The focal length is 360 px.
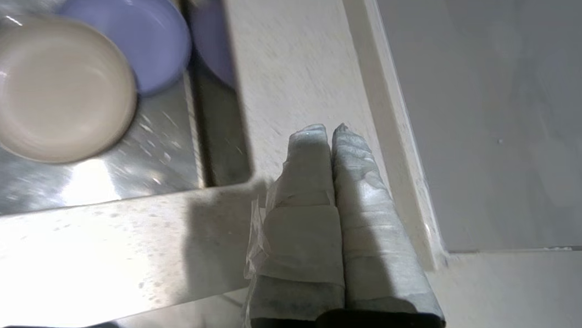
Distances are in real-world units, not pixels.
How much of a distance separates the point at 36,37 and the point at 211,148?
29.7 centimetres

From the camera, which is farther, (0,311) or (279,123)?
(279,123)

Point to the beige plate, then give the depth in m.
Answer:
(49, 87), 0.511 m

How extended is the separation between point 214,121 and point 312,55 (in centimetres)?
19.5

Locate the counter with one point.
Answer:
(292,60)

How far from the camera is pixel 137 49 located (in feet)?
1.970

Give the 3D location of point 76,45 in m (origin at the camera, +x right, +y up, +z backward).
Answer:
(-0.320, 0.176, -0.525)

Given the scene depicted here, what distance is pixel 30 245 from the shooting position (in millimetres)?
297

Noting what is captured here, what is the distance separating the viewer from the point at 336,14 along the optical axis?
503mm

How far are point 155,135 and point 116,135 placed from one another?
0.203ft

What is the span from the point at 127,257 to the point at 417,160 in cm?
32.6

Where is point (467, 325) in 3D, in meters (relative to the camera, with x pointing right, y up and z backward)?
(0.199, -0.181, -0.395)

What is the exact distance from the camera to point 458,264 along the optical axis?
0.403m

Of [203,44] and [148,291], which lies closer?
[148,291]

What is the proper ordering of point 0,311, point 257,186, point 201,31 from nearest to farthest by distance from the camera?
point 0,311
point 257,186
point 201,31

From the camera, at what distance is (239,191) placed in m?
0.374

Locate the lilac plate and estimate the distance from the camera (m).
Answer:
[132, 27], 0.605 m

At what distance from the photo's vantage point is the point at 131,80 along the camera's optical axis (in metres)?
0.537

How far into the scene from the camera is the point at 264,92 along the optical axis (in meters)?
0.424

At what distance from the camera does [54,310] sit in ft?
0.952
